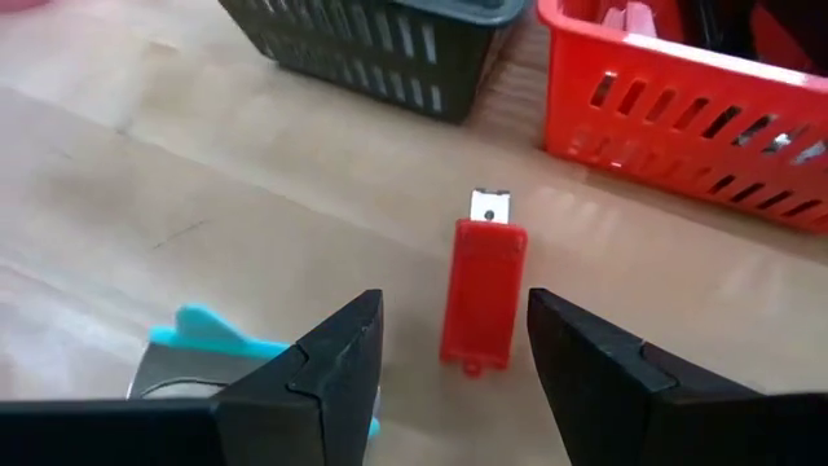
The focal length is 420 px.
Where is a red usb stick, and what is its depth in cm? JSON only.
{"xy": [483, 293], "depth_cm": 9.9}
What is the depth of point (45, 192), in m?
0.144
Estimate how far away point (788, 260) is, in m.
0.123
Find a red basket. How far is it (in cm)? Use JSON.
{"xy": [699, 97], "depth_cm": 9.6}
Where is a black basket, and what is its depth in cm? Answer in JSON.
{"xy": [375, 58], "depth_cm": 13.1}
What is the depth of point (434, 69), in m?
0.124
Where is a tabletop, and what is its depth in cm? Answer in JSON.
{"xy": [155, 220], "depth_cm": 13.7}
